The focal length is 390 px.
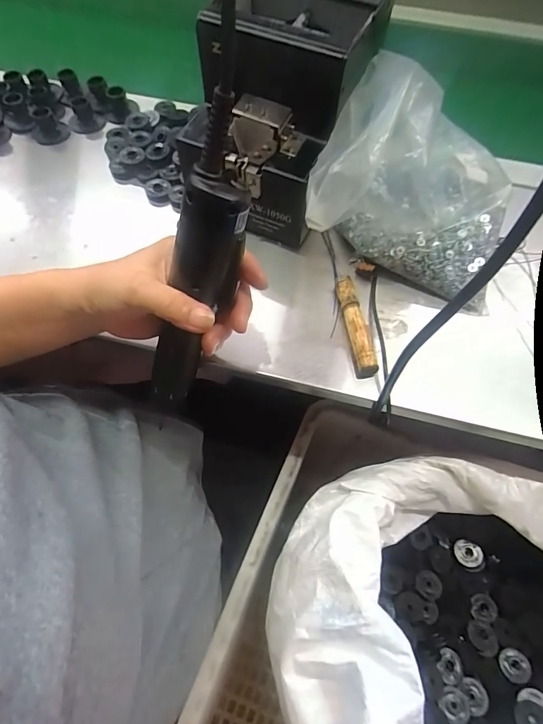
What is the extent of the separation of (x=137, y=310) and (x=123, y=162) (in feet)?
0.818

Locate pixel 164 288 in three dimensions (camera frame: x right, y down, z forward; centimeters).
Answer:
(-6.8, -4.7, 25.0)

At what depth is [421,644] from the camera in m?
0.368

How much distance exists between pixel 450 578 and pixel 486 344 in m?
0.246

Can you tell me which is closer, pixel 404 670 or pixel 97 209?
pixel 404 670

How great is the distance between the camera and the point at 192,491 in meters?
0.377

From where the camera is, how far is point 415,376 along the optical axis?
0.429 m

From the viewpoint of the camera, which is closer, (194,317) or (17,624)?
(17,624)

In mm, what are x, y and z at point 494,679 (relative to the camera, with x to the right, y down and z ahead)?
(211, 301, 371)

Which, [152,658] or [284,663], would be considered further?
[284,663]

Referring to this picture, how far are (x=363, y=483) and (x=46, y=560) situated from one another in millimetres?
259

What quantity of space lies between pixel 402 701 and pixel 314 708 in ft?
0.236

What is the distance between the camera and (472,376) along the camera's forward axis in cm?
40.4

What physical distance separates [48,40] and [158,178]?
50.5 cm

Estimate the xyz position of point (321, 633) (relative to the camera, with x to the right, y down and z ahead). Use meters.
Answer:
(0.039, 0.213, 0.308)

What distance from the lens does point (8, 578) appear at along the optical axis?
0.167 meters

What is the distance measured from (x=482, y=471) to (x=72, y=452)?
35.4 centimetres

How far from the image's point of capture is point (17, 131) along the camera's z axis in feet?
1.481

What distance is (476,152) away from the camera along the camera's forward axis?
34.8 cm

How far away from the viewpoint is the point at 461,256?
1.152ft

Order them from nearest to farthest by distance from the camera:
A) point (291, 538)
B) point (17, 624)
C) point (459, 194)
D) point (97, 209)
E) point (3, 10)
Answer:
point (17, 624), point (459, 194), point (291, 538), point (97, 209), point (3, 10)

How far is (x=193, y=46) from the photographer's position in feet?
1.858

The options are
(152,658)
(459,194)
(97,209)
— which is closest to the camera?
(152,658)
